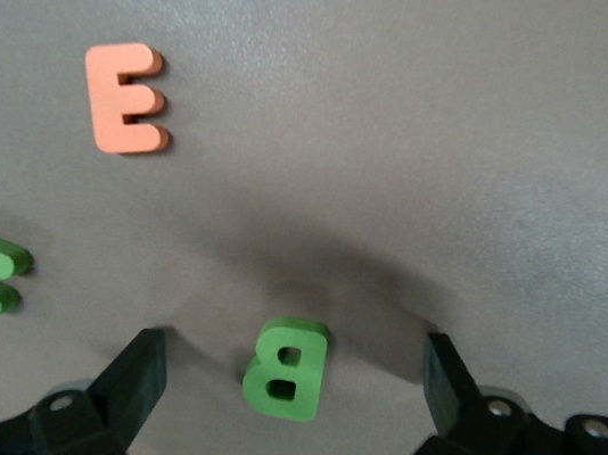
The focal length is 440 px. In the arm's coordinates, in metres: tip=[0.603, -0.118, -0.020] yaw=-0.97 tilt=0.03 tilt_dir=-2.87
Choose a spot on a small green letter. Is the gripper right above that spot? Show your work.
Small green letter: at (282, 378)
Going straight down, the gripper lands at: (295, 353)
Offset right in the picture: about -0.002 m
Offset up in the picture: about 0.004 m
Picture right, in the arm's axes = (cos(yaw), sin(yaw)) = (cos(-0.97), sin(-0.97)) = (0.565, -0.825)
Picture up, in the arm's axes = (-sin(yaw), cos(yaw)) = (0.825, 0.565)
Move = offset right * picture right + offset up * picture up = -0.002 * (0.565, -0.825) + 0.004 * (0.825, 0.565) = (0.002, 0.004) m
Target = tip + move = (0.603, -0.118) + (0.002, 0.004) = (0.605, -0.114) m
Length of the move = sqrt(0.002^2 + 0.004^2) = 0.004 m
Lined up (within 0.02 m)? 0.004 < 0.02, so yes
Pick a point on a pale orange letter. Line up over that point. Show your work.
Pale orange letter: at (118, 99)
Going straight down, the gripper lands at: (295, 353)
Offset right in the picture: about -0.048 m
Offset up in the picture: about 0.094 m
Picture right, in the arm's axes = (cos(yaw), sin(yaw)) = (cos(-0.97), sin(-0.97)) = (0.565, -0.825)
Picture up, in the arm's axes = (-sin(yaw), cos(yaw)) = (0.825, 0.565)
Move = offset right * picture right + offset up * picture up = -0.048 * (0.565, -0.825) + 0.094 * (0.825, 0.565) = (0.050, 0.093) m
Target = tip + move = (0.603, -0.118) + (0.050, 0.093) = (0.653, -0.025) m
Length of the move = sqrt(0.050^2 + 0.093^2) = 0.106 m
Lined up already (within 0.02 m)? 0.106 >= 0.02, so no
